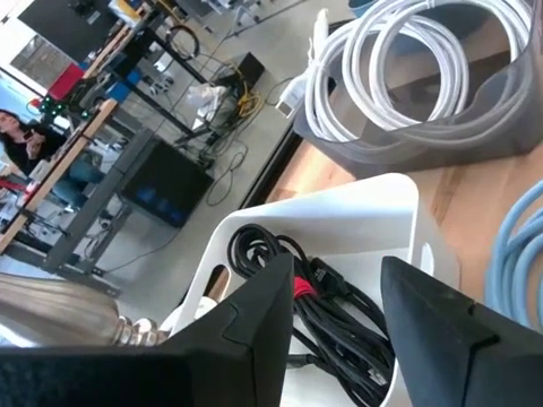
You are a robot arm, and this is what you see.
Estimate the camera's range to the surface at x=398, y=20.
It's 28.5cm away.
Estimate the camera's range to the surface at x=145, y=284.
It's 268.9cm away.
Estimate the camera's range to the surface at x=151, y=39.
It's 307.5cm away.
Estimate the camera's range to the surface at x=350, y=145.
It's 30.7cm away.
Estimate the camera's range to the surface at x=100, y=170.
It's 303.1cm away.
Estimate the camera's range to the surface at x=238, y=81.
It's 326.7cm away.
